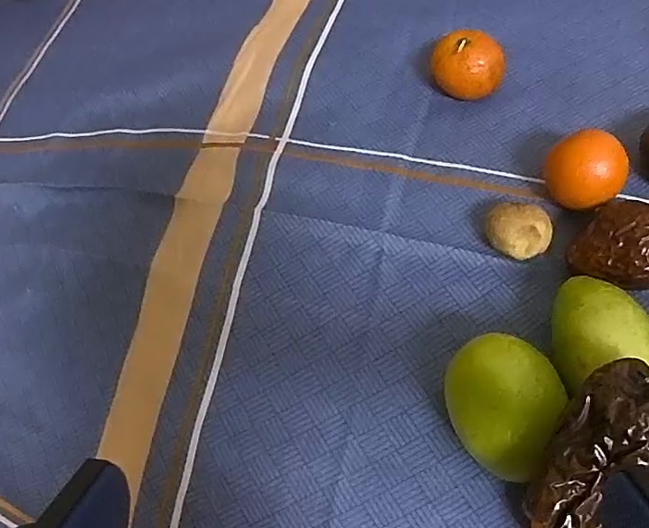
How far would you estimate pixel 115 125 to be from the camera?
12.26 inches

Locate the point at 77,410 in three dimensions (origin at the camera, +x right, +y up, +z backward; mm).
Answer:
(-113, -65, -234)

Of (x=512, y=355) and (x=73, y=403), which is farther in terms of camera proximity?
(x=73, y=403)

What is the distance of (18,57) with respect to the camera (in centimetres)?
39.0

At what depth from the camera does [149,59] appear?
33.3cm

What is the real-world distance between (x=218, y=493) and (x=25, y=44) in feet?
1.285

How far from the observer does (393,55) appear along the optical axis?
28.3 centimetres

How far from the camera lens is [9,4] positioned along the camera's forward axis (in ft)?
1.480

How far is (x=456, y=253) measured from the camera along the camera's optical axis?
226mm

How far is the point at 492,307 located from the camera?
21.3cm

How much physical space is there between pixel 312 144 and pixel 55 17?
0.299 meters

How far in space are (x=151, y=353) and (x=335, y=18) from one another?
0.210 m

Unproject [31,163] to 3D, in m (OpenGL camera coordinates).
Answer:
(-0.184, 0.065, -0.319)

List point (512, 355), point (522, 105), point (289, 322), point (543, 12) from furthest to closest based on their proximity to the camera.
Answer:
point (543, 12) → point (522, 105) → point (289, 322) → point (512, 355)

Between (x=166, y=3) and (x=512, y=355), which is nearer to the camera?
(x=512, y=355)

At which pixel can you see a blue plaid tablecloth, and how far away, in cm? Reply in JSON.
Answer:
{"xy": [257, 294], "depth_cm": 23.9}

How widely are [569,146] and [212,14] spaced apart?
245 mm

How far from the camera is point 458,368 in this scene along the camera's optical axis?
180mm
